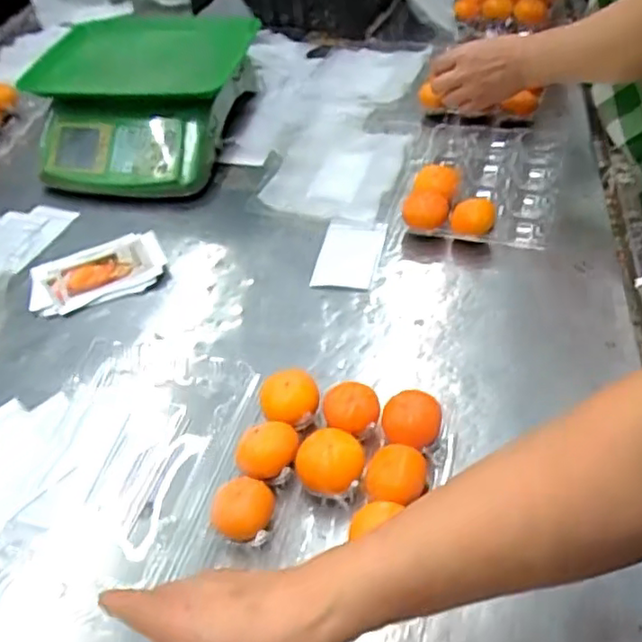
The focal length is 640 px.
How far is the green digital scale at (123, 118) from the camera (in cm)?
89.2
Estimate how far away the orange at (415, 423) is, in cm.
53.0
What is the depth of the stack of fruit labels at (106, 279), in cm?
73.3
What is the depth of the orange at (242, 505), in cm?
48.5
